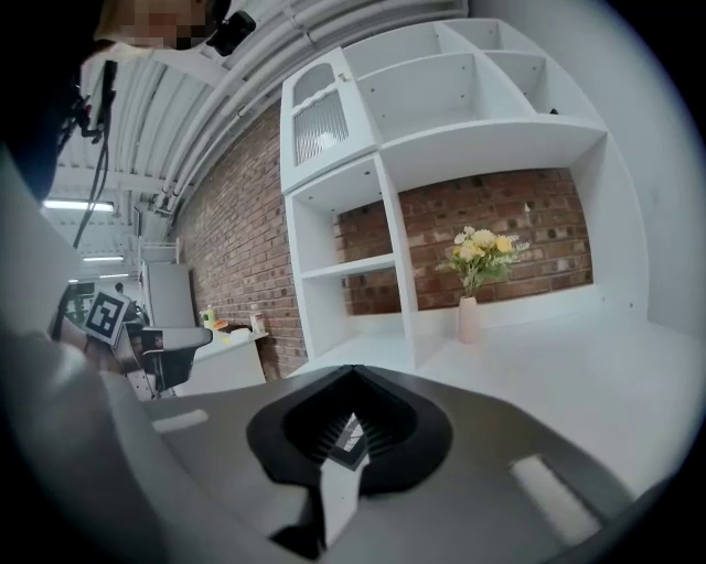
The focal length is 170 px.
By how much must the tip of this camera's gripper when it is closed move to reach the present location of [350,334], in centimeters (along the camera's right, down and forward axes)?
(-0.6, 14.3, 49.9)

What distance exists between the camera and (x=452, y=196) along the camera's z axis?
1.700 ft

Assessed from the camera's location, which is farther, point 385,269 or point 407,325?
point 385,269

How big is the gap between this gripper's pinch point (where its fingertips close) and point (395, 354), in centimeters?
35.5

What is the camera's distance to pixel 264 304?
38.21 inches

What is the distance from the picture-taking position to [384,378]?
0.276 feet

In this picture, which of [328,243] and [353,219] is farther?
[353,219]

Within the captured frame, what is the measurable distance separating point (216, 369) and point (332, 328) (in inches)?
26.18

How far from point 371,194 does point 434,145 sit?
0.238 metres

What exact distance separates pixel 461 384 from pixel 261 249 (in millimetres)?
1110

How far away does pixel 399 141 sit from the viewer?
0.297m

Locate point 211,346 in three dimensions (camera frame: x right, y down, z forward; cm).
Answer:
(-76.9, 34.9, 70.3)

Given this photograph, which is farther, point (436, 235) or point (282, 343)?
point (282, 343)

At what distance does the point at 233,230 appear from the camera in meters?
1.086

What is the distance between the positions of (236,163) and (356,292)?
1.517 meters

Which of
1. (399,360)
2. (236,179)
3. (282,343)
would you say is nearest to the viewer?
(399,360)

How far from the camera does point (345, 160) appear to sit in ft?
1.135

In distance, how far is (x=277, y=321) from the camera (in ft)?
3.055

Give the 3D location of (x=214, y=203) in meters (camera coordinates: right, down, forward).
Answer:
(-1.345, -0.763, 1.242)

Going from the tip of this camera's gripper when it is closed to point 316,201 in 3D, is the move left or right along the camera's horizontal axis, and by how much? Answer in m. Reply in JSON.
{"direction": "left", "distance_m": 0.111}

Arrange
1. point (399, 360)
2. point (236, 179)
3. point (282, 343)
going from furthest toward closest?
point (236, 179) → point (282, 343) → point (399, 360)

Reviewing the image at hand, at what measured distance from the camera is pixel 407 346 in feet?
1.068

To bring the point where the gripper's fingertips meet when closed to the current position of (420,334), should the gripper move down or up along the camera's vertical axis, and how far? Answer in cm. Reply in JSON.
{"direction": "down", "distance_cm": 11.9}

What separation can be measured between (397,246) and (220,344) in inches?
39.92

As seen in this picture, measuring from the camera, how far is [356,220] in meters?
0.680

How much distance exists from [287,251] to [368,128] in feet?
2.314

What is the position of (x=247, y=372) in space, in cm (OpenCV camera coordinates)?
(-59.3, 50.9, 77.1)
